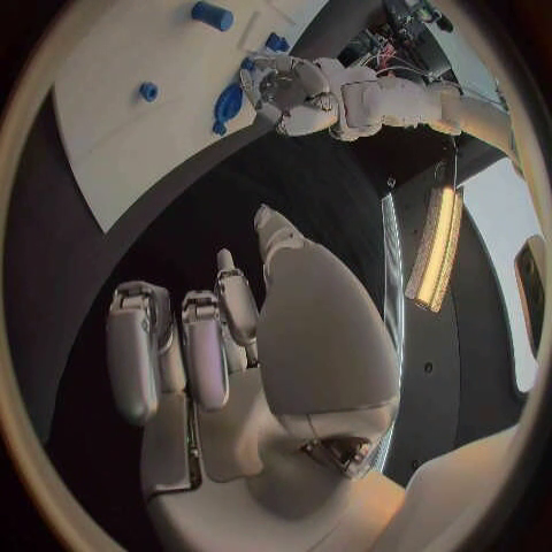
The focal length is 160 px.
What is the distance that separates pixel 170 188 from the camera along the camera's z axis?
0.259 meters

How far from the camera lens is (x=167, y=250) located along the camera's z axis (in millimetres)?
285

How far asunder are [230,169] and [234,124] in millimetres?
133

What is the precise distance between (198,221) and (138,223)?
0.473 feet

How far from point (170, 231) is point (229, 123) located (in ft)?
0.742

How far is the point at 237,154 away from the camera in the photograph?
427 millimetres

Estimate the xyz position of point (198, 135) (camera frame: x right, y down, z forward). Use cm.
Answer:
(-12.7, -19.0, 20.5)

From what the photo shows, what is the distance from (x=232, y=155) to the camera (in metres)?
0.414

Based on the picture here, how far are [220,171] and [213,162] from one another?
0.030 metres

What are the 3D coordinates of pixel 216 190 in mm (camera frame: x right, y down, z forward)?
(-150, -180, 376)

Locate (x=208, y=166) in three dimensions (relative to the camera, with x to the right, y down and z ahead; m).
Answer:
(-0.167, -0.226, 0.346)

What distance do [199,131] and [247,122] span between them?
18.5cm

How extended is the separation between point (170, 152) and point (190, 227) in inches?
6.49

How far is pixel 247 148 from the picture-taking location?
460mm

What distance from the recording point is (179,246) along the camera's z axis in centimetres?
30.7

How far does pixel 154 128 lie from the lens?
0.393 feet

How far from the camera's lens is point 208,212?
361 mm

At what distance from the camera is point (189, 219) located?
1.056 feet

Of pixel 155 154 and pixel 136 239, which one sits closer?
pixel 155 154
